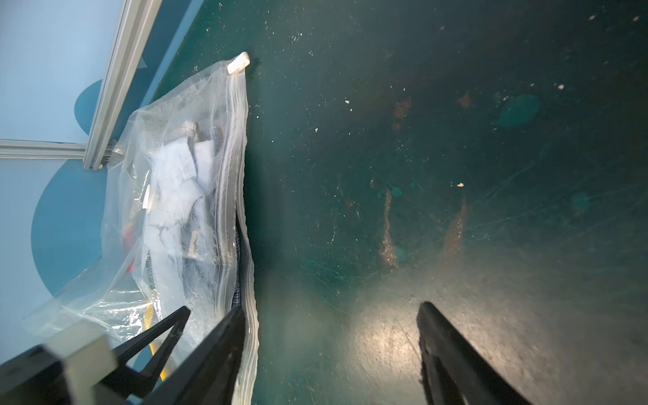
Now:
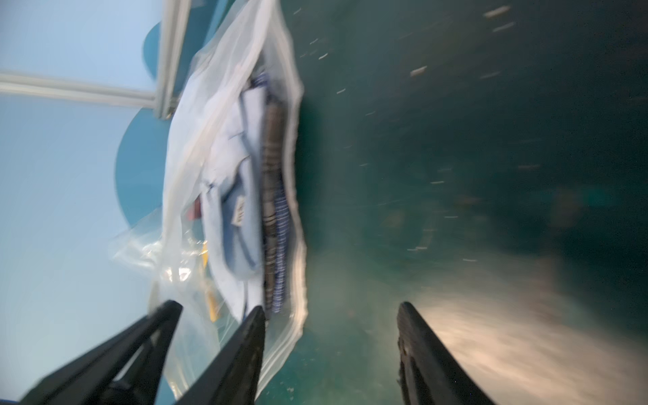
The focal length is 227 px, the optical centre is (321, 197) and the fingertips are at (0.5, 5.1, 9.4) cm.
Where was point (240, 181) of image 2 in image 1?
[194, 217]
